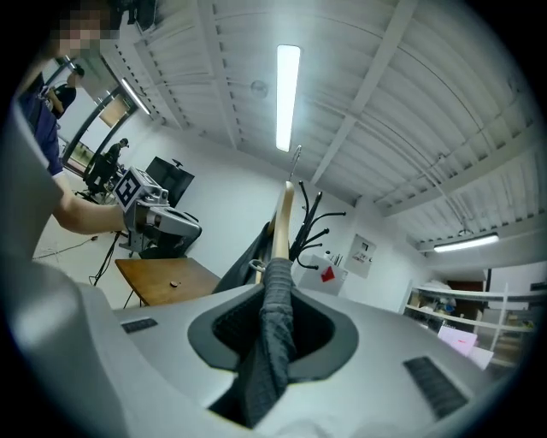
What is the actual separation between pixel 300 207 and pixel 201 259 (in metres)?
1.81

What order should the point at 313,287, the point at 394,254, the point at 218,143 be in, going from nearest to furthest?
the point at 313,287 < the point at 394,254 < the point at 218,143

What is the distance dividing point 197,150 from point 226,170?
96.1 cm

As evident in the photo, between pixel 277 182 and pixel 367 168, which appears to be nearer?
pixel 367 168

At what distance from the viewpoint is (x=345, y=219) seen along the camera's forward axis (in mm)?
2073

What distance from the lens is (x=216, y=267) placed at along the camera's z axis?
6.010ft

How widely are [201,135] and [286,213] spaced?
3491mm

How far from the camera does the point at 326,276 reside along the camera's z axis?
4.420ft

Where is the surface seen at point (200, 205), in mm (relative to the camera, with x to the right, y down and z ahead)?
(-1290, -226, 2050)

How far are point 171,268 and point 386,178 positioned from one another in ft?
8.92

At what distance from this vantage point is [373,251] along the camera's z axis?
5.868 feet

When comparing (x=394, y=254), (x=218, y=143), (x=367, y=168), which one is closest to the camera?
(x=367, y=168)

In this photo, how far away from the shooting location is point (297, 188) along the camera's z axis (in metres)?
2.18

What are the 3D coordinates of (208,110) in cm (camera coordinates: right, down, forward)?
(-125.8, -202.9, 185.1)

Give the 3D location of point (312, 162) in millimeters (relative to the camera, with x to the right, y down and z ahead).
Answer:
(615, -925, 2004)

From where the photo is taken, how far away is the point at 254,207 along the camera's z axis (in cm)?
207.2

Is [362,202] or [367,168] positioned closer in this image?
[367,168]

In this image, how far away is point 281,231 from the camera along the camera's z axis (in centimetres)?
12.4

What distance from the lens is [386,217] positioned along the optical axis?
1936mm

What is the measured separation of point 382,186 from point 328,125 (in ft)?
3.97

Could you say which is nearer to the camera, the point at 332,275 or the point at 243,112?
the point at 332,275

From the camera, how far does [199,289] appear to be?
92.0 cm

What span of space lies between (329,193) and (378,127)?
4.370 feet
